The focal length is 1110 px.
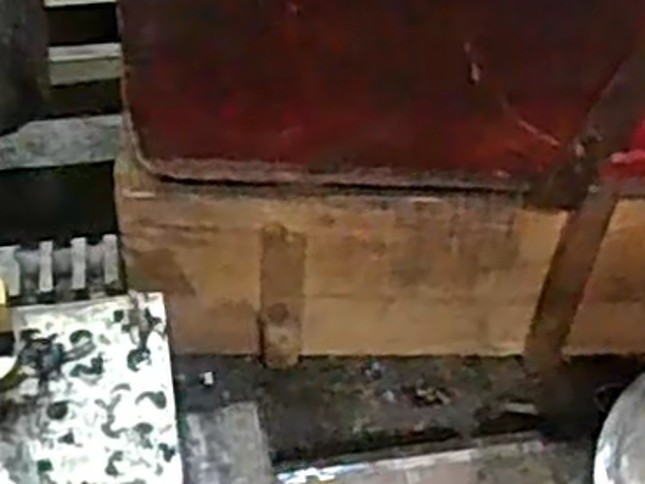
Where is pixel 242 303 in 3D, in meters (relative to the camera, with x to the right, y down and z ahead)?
(-0.048, 0.036, 0.668)

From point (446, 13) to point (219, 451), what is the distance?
9.06 inches

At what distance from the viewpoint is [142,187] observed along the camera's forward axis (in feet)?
1.980

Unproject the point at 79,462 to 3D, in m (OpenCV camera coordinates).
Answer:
(-0.098, 0.089, 0.457)

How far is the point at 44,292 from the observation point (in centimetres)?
54.1

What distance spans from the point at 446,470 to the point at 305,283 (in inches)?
6.55

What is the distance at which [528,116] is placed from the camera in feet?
1.852

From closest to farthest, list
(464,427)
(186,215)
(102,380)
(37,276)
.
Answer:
(102,380) < (37,276) < (186,215) < (464,427)

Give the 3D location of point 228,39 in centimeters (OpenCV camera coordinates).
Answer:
(-4.4, -9.5, 52.0)

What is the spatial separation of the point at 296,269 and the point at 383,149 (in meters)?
0.104

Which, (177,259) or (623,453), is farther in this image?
(177,259)

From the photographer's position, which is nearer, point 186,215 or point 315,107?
point 315,107

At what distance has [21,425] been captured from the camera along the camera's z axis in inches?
18.34

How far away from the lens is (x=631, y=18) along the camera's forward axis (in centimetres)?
51.5

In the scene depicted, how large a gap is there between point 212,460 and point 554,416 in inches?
11.57

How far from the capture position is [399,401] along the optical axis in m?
0.712

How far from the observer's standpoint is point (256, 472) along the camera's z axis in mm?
522

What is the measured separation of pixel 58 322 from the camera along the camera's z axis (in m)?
0.501

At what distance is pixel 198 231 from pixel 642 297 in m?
0.277

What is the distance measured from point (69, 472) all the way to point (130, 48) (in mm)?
198

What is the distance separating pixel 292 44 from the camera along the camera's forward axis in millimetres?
524

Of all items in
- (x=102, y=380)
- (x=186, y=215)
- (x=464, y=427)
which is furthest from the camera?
(x=464, y=427)

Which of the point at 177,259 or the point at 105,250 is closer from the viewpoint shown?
the point at 105,250
